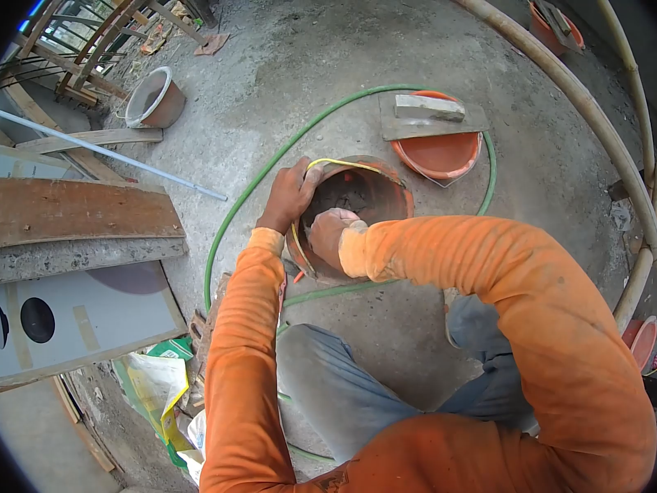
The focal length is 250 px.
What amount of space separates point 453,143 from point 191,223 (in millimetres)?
903

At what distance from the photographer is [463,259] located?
0.732ft

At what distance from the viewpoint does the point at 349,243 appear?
33.7 cm

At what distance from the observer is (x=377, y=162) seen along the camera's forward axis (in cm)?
47.1

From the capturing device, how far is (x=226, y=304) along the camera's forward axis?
34.0 cm

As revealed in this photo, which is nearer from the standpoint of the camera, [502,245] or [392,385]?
[502,245]

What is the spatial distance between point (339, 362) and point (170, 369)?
0.748 metres

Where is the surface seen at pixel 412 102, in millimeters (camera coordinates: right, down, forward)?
(188, -328, 486)

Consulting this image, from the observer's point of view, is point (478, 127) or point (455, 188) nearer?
point (478, 127)

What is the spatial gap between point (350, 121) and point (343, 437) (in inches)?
34.07

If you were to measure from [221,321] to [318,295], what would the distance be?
0.442 meters

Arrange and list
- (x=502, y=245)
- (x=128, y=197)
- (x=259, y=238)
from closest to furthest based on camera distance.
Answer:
1. (x=502, y=245)
2. (x=259, y=238)
3. (x=128, y=197)

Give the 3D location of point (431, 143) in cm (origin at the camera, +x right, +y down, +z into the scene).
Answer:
(25.1, -25.5, 55.1)

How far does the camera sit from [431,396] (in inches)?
27.14

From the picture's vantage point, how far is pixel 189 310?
850 mm

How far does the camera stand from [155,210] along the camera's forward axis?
0.754 metres

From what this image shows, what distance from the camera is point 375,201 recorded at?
644 mm

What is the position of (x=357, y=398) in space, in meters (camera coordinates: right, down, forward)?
(0.055, 0.307, 0.441)

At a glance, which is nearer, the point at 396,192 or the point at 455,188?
the point at 396,192

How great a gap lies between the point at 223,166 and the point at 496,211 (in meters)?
0.933

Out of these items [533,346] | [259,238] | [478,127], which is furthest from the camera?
[478,127]

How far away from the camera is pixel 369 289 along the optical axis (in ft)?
2.379

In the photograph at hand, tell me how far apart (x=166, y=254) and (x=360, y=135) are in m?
0.751
